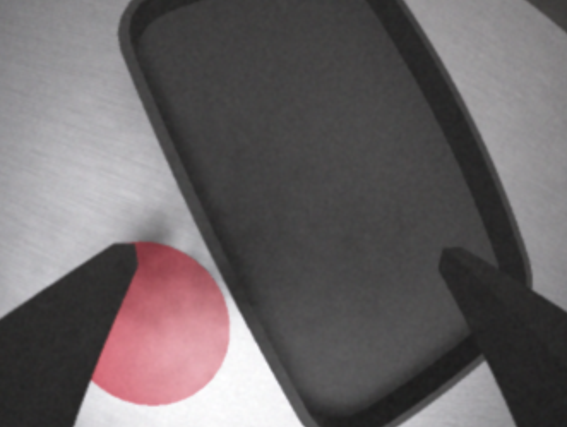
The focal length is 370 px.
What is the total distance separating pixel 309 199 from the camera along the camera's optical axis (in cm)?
18.8

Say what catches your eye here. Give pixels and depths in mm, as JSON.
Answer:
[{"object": "coaster", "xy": [165, 331], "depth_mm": 168}, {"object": "tray", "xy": [324, 174], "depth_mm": 191}]

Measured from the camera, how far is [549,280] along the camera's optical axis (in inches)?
8.79

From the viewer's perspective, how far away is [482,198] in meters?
0.201

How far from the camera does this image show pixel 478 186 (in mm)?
199

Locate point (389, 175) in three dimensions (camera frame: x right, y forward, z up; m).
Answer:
(0.059, 0.198, 0.020)

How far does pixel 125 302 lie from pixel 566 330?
17.4 centimetres

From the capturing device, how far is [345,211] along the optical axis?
191 mm

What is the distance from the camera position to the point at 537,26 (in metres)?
0.247

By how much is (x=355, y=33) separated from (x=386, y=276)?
0.143m

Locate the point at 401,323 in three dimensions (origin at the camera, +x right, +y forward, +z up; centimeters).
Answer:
(6.6, 19.3, -6.1)

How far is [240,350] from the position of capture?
178 mm

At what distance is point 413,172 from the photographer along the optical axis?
0.201 meters

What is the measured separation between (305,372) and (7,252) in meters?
0.170
